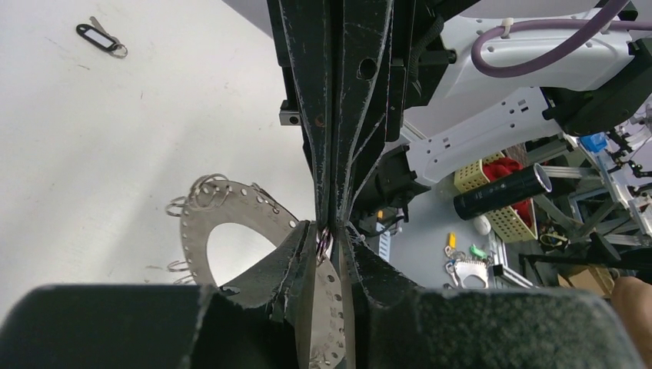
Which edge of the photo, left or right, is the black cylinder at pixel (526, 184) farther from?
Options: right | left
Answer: left
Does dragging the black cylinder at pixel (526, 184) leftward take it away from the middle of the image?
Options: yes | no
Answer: no
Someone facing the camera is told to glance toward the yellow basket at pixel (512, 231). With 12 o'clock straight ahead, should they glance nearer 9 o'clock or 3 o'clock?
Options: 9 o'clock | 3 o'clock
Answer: 9 o'clock
